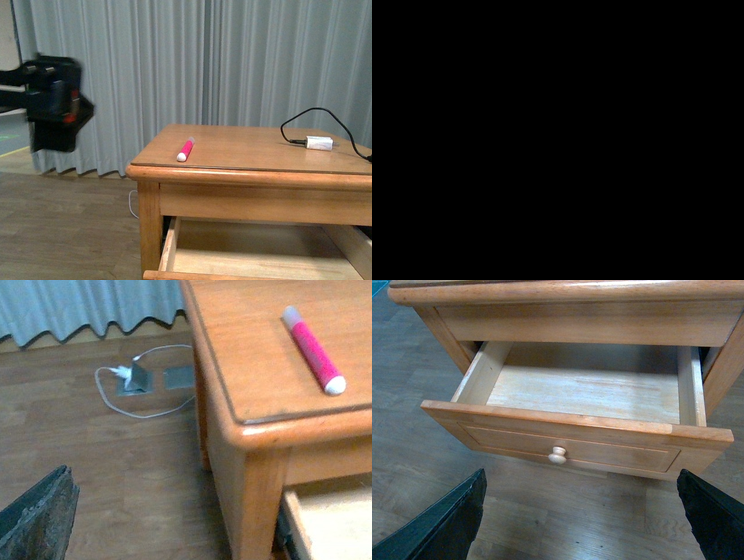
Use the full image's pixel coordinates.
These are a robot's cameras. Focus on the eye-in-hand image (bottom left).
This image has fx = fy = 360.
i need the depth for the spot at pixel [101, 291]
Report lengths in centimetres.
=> 140.3 cm
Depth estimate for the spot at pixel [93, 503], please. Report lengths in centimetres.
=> 89.1 cm
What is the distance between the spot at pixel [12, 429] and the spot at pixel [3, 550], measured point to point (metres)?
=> 1.171 m
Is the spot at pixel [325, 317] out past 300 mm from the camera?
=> yes
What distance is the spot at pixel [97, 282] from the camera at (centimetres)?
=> 137.7 cm
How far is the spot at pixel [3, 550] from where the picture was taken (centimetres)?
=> 6.8 cm
